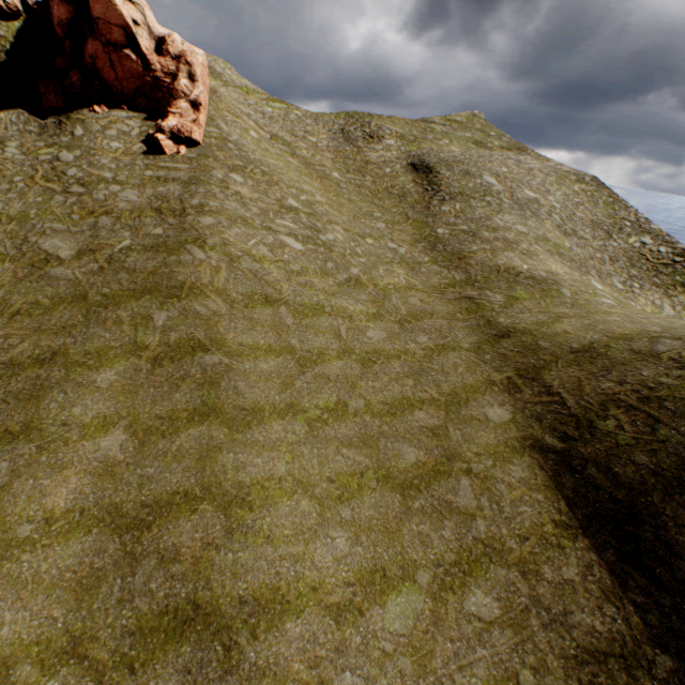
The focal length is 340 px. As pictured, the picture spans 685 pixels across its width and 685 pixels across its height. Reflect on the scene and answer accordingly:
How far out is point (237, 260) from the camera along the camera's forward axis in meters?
18.3

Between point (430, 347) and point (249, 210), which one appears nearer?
point (430, 347)

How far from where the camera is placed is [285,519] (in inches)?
434

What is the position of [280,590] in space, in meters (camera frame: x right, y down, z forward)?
(-1.77, 7.14, 9.87)

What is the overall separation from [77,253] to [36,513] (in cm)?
1248

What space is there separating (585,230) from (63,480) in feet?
144

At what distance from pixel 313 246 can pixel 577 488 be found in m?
18.1

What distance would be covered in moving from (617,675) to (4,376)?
72.0 feet

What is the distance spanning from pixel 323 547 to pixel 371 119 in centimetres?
5181

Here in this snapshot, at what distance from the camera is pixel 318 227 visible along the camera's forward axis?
23.7 m

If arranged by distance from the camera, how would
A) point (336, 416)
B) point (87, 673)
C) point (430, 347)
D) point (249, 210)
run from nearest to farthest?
point (87, 673) → point (336, 416) → point (430, 347) → point (249, 210)

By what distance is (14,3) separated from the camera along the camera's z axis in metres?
22.9

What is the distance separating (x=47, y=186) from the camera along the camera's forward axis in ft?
64.0

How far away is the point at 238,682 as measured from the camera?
8.57 metres

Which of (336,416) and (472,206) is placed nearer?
(336,416)

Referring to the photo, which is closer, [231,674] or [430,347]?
[231,674]

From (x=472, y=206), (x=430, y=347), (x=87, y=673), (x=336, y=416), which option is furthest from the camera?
(x=472, y=206)

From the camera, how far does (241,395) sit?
45.2 ft

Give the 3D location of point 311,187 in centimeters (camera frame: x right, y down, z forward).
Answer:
(-248, -1259, 2788)

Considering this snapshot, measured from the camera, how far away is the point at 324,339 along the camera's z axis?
674 inches

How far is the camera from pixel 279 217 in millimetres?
22438

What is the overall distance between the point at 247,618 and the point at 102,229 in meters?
19.1

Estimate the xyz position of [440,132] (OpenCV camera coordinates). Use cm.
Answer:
(1456, -3128, 5094)
